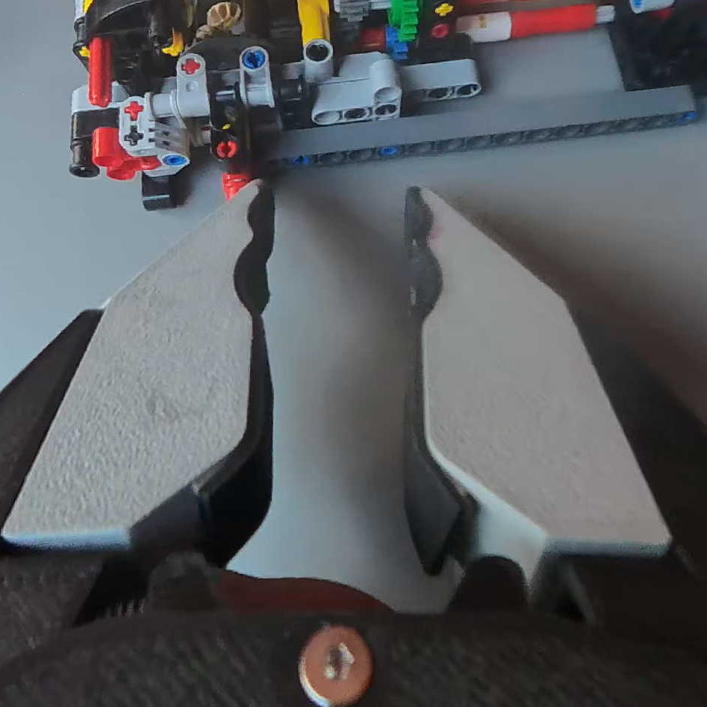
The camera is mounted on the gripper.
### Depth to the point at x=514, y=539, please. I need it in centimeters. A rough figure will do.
7 cm

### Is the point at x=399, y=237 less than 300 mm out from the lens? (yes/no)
yes

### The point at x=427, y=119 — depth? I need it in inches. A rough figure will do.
6 in

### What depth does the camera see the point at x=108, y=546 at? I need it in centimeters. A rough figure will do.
7 cm

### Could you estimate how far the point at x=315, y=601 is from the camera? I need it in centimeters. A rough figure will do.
15 cm

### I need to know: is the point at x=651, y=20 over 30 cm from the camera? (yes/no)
no

